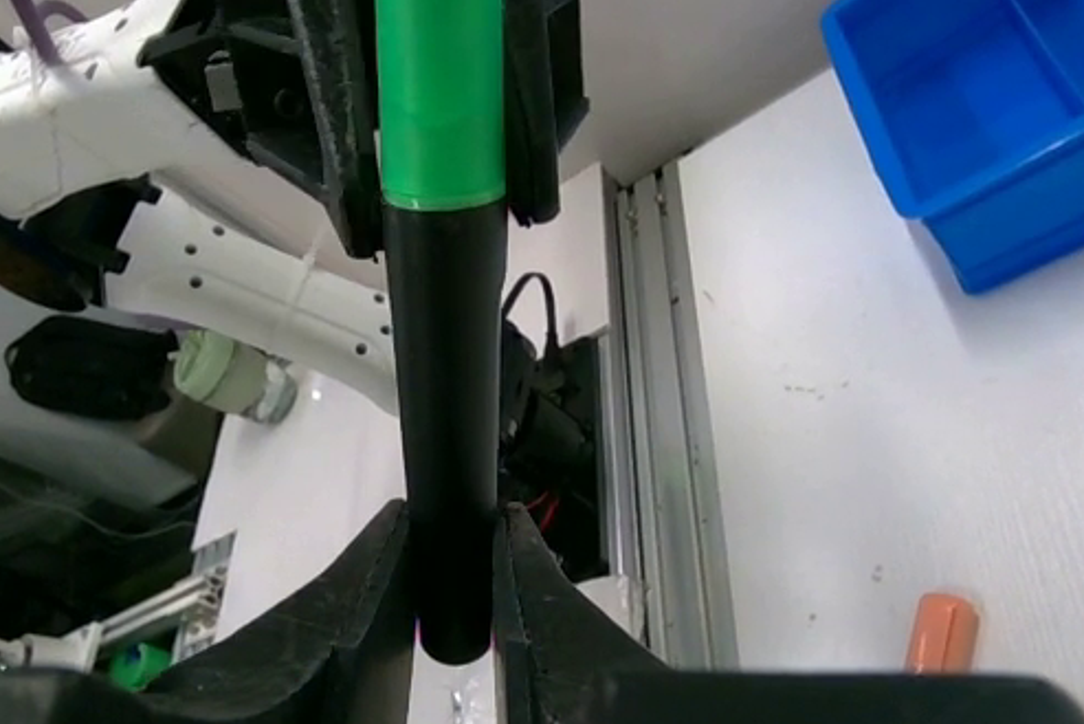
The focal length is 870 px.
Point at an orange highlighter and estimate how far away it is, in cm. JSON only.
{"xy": [946, 621], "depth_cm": 39.2}
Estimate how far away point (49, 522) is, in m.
2.807
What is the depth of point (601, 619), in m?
0.092
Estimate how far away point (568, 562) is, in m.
0.584
